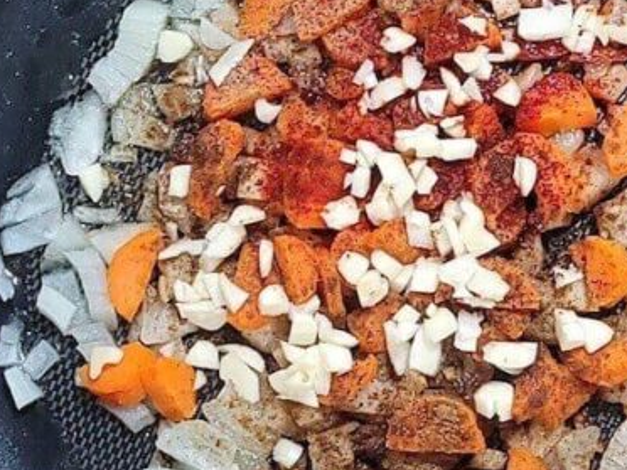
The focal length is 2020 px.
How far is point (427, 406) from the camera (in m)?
0.514
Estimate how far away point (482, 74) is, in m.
0.519
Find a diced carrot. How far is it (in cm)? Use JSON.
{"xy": [434, 425], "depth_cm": 51.3}
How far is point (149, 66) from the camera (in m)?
0.535
